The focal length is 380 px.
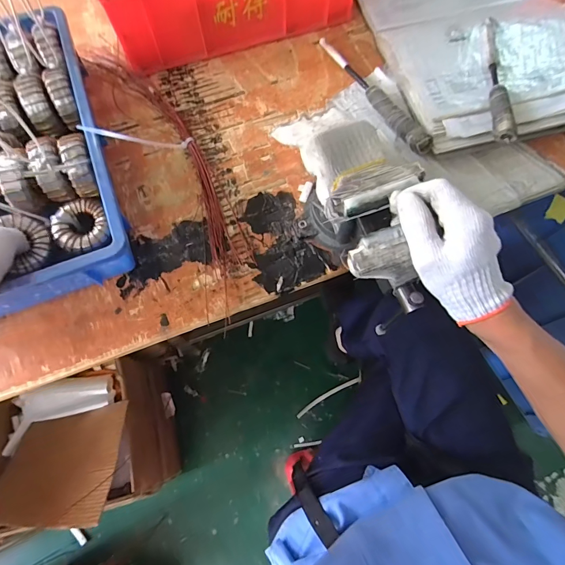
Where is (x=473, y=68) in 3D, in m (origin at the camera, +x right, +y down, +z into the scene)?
(0.283, -0.317, 0.561)

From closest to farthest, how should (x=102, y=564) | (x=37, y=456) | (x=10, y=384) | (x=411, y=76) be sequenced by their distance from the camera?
1. (x=10, y=384)
2. (x=411, y=76)
3. (x=37, y=456)
4. (x=102, y=564)

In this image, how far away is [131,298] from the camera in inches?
19.00

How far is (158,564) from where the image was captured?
1.006m

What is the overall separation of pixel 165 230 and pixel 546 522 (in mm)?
533

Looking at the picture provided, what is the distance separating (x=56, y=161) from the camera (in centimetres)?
45.9

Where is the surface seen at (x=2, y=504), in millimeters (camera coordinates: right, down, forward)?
(-579, 460, 781)

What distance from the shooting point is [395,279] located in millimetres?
387

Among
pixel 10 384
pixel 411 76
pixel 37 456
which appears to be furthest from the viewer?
pixel 37 456

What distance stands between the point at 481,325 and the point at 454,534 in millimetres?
194

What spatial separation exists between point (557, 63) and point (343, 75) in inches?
12.60

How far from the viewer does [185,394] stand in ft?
3.825

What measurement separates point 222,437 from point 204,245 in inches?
32.20

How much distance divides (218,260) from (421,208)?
0.260 m

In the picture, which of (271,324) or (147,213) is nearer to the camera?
(147,213)

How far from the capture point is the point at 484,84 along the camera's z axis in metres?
0.548

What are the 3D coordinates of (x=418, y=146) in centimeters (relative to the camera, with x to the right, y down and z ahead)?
(19.1, -19.1, 52.9)

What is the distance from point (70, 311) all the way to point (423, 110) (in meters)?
0.552

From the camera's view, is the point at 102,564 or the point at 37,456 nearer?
the point at 37,456

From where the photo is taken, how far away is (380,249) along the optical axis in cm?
36.6

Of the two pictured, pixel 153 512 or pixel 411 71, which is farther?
pixel 153 512

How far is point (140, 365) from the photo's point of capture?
989 millimetres

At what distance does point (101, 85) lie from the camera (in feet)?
1.977
